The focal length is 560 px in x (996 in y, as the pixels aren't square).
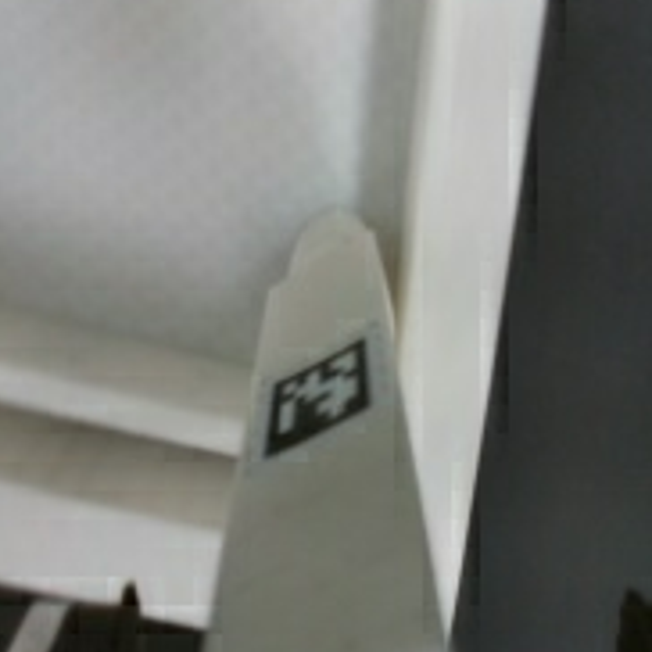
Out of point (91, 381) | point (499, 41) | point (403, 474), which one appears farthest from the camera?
point (91, 381)

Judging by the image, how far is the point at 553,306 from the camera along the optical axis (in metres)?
0.192

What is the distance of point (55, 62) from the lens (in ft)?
0.584

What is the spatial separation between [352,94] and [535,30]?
56mm

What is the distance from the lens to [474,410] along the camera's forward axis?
0.168 metres

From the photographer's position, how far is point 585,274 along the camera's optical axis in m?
0.190

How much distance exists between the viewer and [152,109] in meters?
0.180

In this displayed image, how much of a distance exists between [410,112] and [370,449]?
0.353 ft

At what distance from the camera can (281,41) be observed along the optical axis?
6.95 inches

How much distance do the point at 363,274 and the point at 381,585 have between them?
0.074 m

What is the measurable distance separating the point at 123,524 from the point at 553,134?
154 millimetres

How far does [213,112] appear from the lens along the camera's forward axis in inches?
7.11

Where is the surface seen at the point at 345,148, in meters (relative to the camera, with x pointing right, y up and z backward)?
(0.006, 0.032, -0.182)

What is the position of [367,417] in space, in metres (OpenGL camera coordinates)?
(0.007, -0.008, -0.093)

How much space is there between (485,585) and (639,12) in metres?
0.122

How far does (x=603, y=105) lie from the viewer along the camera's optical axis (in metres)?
0.180

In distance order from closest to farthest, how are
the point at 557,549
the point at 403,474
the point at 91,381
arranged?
the point at 403,474 → the point at 91,381 → the point at 557,549

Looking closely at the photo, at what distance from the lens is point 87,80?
17.9 centimetres

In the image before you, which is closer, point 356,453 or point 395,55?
point 356,453

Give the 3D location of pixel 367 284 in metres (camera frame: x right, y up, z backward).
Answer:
(0.010, 0.005, -0.131)

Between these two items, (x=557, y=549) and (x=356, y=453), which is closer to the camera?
(x=356, y=453)

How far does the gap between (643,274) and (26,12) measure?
203 millimetres

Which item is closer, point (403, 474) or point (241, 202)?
point (403, 474)
